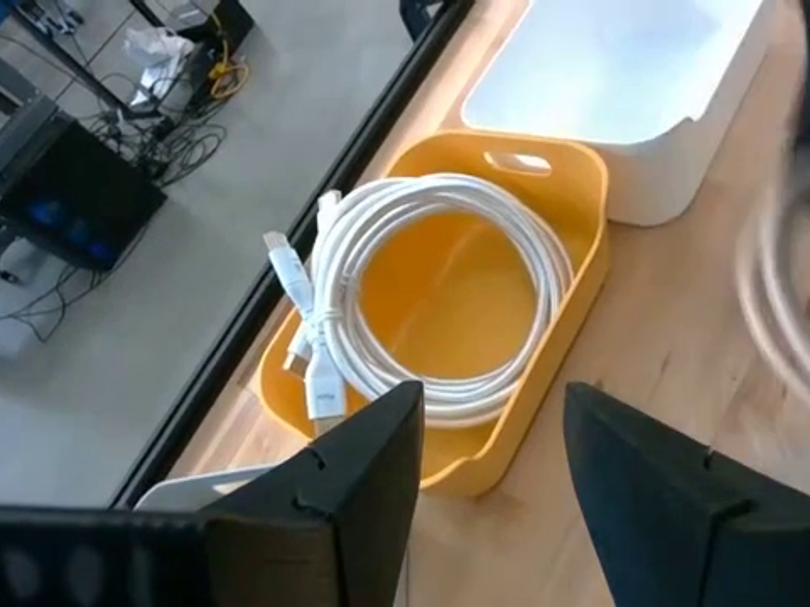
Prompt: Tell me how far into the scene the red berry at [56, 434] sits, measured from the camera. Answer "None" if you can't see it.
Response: None

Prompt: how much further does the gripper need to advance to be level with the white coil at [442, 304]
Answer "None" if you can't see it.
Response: approximately 267 millimetres

